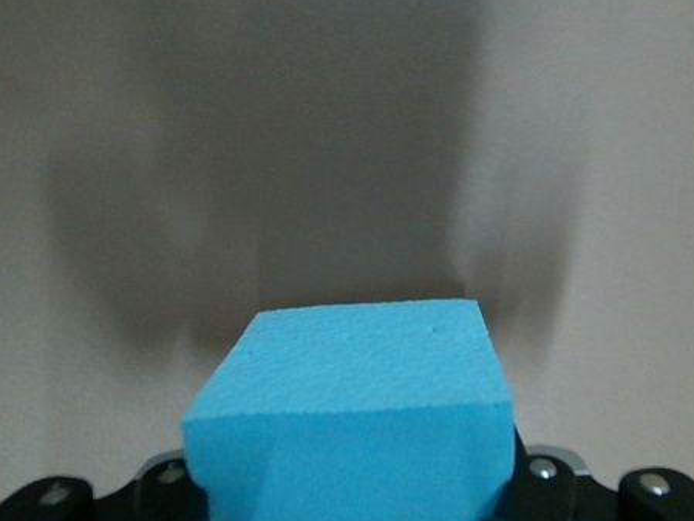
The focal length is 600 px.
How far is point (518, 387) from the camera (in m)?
0.176
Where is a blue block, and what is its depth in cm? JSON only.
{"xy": [351, 430], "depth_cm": 10.0}
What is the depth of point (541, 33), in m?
0.162
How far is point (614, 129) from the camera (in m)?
0.168
